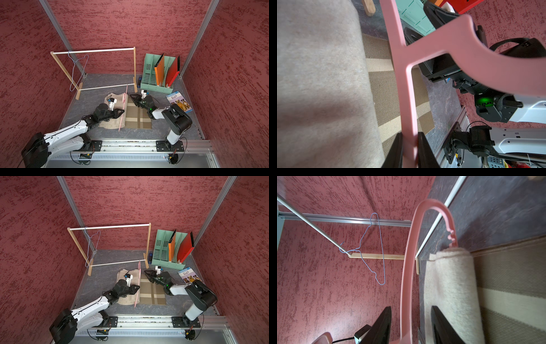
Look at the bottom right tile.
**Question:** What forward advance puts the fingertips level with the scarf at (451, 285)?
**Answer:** The scarf at (451, 285): 6.5 centimeters.

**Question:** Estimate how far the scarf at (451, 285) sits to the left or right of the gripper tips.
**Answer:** Around 7.2 centimeters right.

